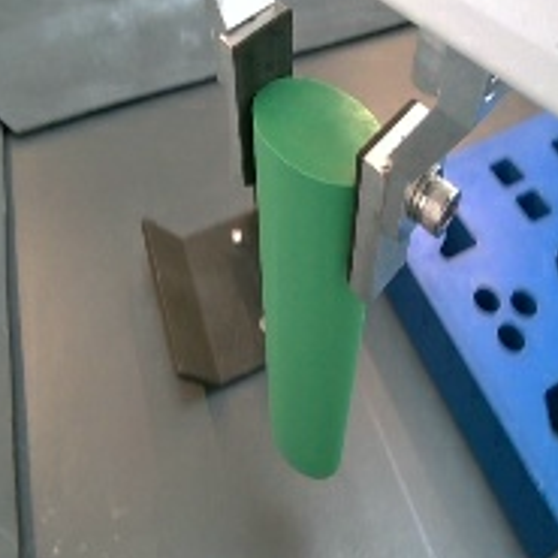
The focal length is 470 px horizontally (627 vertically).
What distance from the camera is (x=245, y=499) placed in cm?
32.1

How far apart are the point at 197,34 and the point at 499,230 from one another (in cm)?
36.0

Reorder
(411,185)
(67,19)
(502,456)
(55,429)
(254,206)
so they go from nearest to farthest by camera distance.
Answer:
(411,185)
(502,456)
(55,429)
(254,206)
(67,19)

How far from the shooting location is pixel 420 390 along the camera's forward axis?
355mm

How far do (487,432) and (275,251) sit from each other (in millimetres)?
228

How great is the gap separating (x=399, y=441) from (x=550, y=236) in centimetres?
16.9

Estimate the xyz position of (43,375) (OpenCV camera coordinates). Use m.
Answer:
(-0.185, 0.057, 0.371)

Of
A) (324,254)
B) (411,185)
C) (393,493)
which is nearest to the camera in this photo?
(411,185)

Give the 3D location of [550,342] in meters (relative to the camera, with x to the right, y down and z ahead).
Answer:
(0.187, 0.033, 0.315)

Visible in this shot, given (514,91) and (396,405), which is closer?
(396,405)

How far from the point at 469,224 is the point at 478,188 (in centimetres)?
3.4

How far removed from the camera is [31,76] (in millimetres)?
502

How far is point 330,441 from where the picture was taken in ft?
0.688

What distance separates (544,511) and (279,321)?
0.691 feet

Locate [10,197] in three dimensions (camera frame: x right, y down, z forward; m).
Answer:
(-0.261, -0.059, 0.465)

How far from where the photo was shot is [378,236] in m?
0.120

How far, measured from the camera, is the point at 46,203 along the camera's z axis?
0.460m

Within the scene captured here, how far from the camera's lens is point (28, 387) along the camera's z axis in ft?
1.205

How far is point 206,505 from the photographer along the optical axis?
12.58 inches

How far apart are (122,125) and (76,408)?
0.251 metres

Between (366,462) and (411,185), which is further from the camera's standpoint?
(366,462)

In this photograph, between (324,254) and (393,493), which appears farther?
(393,493)

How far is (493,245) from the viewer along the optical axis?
14.02 inches
